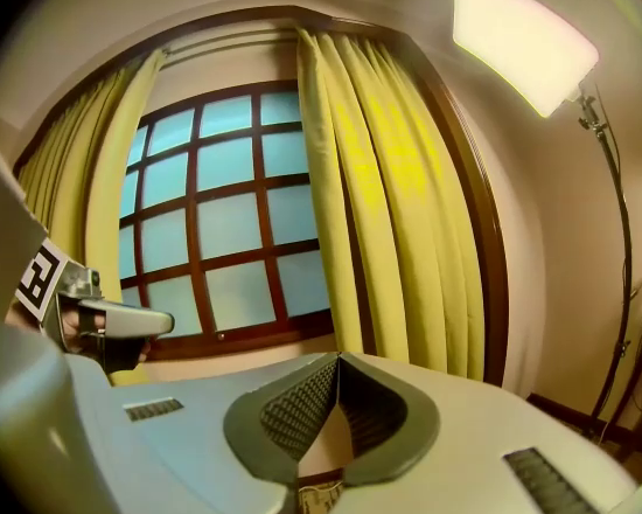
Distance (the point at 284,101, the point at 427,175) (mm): 727
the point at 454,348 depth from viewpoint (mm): 479
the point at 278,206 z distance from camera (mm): 643
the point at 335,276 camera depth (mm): 464
